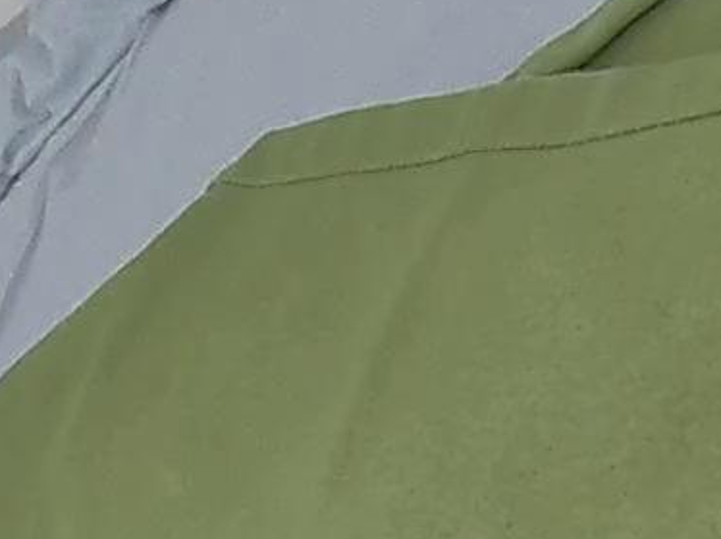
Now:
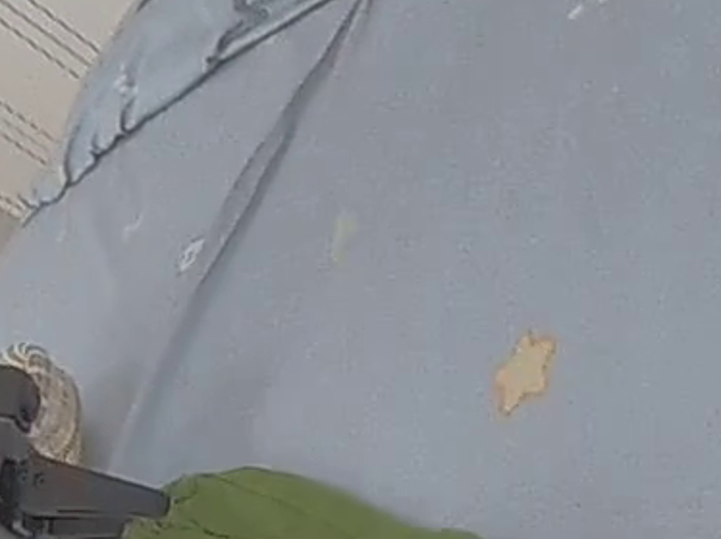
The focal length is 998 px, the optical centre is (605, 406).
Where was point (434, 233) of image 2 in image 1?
hidden
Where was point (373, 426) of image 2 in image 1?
out of view
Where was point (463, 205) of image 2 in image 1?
hidden
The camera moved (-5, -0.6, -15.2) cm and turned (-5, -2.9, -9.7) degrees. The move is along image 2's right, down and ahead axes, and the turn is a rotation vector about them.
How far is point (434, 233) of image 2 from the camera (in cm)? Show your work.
Same point in image 1: hidden, so can't triangulate
Estimated depth ≈ 48.4 cm
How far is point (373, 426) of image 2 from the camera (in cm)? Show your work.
Same point in image 1: out of view, so can't triangulate
Estimated depth ≈ 43.4 cm
